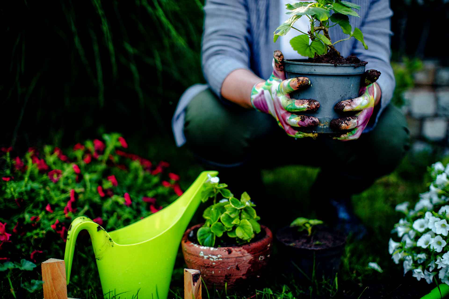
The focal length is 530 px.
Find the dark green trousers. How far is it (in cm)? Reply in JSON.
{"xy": [275, 148], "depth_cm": 125.0}
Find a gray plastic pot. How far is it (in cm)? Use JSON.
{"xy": [326, 87], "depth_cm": 89.5}
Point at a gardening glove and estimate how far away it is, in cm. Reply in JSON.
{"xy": [282, 101], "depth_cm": 92.6}
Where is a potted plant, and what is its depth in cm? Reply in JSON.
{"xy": [227, 239], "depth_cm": 100.5}
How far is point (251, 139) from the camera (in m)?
1.18
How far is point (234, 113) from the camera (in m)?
1.18
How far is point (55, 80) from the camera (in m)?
1.54
